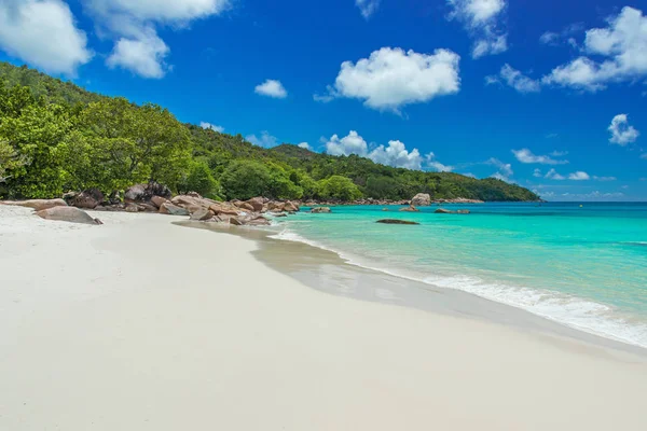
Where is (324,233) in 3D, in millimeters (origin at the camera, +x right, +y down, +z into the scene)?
(30, 988, 19562)

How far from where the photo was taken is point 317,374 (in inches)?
118

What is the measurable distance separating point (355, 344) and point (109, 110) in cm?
3260

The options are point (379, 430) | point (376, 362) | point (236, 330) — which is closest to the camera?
point (379, 430)

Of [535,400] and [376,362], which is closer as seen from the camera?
[535,400]

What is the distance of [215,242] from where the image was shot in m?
12.1

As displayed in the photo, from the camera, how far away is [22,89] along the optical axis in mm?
25688

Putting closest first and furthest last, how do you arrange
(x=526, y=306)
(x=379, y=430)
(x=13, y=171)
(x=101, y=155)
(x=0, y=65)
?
(x=379, y=430)
(x=526, y=306)
(x=13, y=171)
(x=101, y=155)
(x=0, y=65)

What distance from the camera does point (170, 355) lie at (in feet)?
10.4

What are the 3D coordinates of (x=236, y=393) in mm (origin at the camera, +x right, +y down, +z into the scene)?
(-647, 1330, 2625)

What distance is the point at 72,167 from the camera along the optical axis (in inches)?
918

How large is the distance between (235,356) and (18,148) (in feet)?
75.6

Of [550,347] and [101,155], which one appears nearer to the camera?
[550,347]

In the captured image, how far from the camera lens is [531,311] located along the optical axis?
5.75 meters

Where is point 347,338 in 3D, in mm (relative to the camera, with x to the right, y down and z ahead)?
(264, 1346, 3840)

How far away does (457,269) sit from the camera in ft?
30.6

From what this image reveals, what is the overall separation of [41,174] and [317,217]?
2383cm

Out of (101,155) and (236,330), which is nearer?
(236,330)

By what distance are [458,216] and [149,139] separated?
40.1 metres

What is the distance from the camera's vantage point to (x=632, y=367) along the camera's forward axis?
11.9 ft

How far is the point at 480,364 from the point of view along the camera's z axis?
3391 mm

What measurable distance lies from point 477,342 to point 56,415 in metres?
3.87

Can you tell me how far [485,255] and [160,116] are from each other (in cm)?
2814
